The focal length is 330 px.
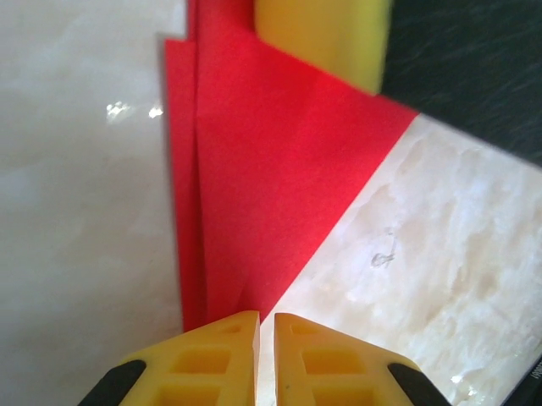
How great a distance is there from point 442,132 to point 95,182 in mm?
130

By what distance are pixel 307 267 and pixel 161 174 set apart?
0.190 feet

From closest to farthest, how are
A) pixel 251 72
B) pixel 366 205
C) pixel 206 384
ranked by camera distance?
pixel 206 384
pixel 251 72
pixel 366 205

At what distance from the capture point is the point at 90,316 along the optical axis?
7.4 cm

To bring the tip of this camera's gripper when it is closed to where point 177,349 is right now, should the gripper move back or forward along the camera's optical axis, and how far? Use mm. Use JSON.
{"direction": "back", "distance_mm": 25}

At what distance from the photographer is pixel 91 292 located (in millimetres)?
73

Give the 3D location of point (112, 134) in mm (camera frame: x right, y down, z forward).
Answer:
(-32, -15, 68)

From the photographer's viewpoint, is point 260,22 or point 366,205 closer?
point 260,22

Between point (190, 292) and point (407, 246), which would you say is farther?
point (407, 246)

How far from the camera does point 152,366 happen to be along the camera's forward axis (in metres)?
0.062

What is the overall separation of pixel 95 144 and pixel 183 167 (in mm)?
19

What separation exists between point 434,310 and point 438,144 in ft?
0.288

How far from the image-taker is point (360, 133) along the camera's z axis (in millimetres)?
106

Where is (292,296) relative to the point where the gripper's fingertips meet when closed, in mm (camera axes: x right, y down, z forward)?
(8, -5, 16)

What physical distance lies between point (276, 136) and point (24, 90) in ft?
0.180

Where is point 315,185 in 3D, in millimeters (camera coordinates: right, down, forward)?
(15, -6, 100)

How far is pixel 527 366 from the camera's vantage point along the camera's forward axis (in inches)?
11.93

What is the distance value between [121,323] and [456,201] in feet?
0.492

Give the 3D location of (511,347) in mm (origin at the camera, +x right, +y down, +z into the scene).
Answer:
(195, 113, 262)

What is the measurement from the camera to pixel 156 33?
0.224 ft

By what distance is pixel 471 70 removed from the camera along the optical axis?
3.9 cm

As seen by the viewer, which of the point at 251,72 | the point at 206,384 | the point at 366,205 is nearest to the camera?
the point at 206,384

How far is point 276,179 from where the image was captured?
92 millimetres

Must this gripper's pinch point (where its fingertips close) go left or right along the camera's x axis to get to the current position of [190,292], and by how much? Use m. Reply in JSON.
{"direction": "left", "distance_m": 0.020}

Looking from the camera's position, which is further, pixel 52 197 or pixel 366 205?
pixel 366 205

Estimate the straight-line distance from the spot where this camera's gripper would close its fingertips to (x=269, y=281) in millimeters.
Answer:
13

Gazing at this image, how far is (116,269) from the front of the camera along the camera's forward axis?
75mm
